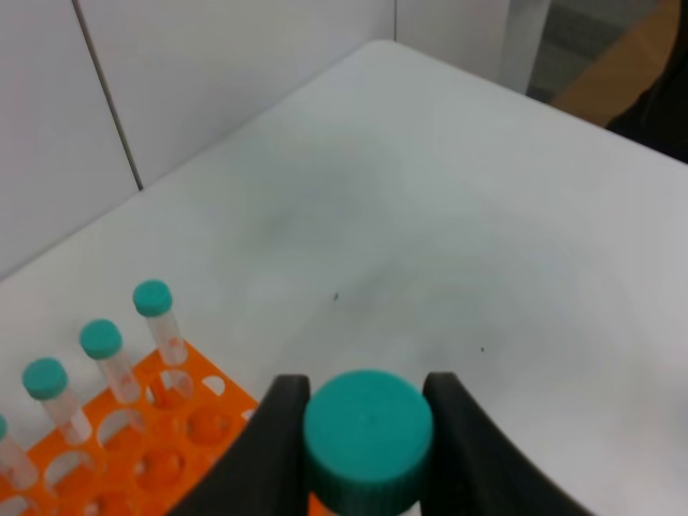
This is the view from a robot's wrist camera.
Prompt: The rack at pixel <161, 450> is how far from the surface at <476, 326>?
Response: 26.3 cm.

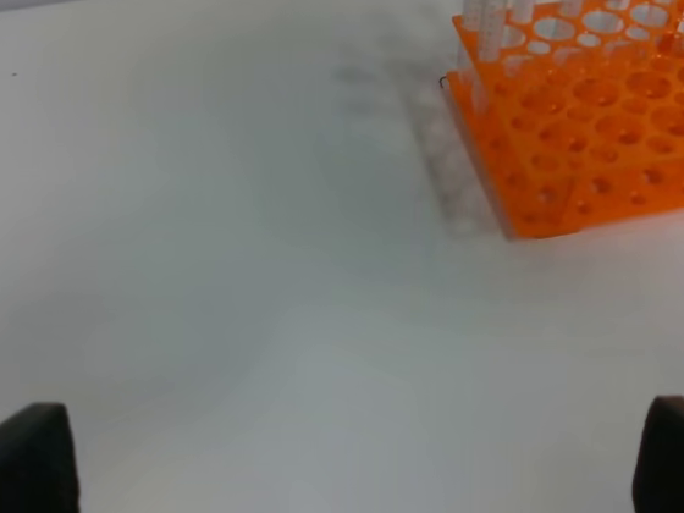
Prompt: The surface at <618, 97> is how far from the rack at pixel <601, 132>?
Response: 3.4 cm.

